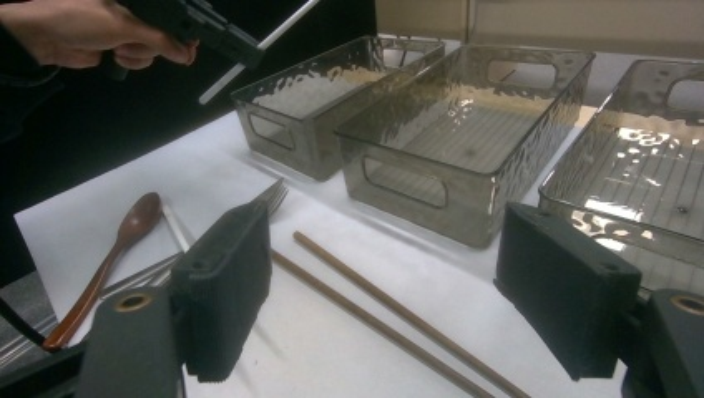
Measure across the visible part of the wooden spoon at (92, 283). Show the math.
Real size ~ 17.5 cm
Edge pixels: (45, 347), (158, 195)
Size in the image = sqrt((158 - 45)**2 + (347 - 195)**2) = 189 px
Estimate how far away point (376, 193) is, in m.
0.34
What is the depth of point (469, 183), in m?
0.26
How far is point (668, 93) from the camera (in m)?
0.35
